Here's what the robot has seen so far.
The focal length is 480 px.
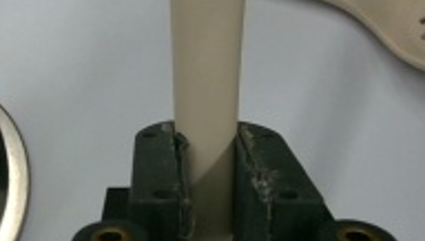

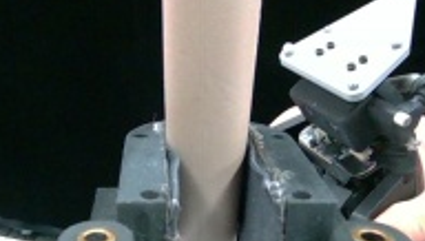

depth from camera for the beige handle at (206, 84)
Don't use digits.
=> three inches
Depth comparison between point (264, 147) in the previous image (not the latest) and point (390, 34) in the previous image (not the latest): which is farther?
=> point (390, 34) in the previous image (not the latest)
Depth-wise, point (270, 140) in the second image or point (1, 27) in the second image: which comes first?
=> point (270, 140) in the second image
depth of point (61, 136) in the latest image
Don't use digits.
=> fifty-two inches
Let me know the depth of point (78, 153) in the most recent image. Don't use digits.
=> fifty-two inches
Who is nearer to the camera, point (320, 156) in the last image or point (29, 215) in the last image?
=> point (320, 156) in the last image
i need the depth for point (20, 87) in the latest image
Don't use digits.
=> fifty inches
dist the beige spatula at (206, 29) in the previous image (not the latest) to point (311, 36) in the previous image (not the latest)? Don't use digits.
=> eight inches
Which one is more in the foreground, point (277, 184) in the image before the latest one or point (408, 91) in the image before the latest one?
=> point (277, 184) in the image before the latest one
